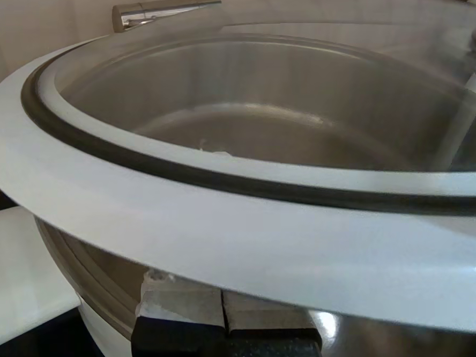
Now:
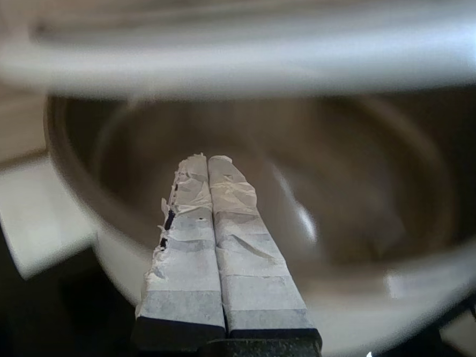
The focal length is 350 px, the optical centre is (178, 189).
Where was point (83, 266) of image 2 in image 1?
[63, 324]
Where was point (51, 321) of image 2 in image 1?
out of view
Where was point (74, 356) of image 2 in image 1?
out of view
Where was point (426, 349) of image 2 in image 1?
out of view
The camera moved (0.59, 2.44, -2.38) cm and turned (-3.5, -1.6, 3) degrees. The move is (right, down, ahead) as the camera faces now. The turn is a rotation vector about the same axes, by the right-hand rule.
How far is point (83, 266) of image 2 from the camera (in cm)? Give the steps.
Same point in image 1: (63, 324)
Lens distortion: small
With the camera's turn undone = (63, 324) rotated by (3.5, 1.6, -3) degrees = (83, 304)
Disparity in y = 304 − 266 = 38 px
Pixels from centre = 304 − 189 = 115 px
Depth = (focal length × move down − pixels from centre × move ahead) / disparity = (350 × 2.44 − 115 × (-2.38)) / 38 = (854 − (-273.7)) / 38 = 1127.7 / 38 = 29.7 cm
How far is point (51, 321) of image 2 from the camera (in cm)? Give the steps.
Same point in image 1: out of view, so can't triangulate
Depth ≈ 25.8 cm
